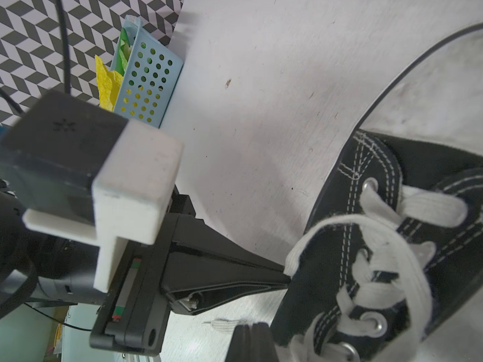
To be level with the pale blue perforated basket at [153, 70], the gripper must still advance 36.5 cm.
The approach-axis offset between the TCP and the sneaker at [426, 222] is 1.7 cm.
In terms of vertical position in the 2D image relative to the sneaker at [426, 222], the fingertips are further down.
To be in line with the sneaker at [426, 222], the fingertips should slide 7.5 cm to the right.
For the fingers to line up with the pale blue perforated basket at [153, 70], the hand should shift 13.3 cm to the left.
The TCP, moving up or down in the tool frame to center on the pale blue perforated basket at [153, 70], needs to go 9.9 cm up.
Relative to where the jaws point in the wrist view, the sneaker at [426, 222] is 3.9 cm up.
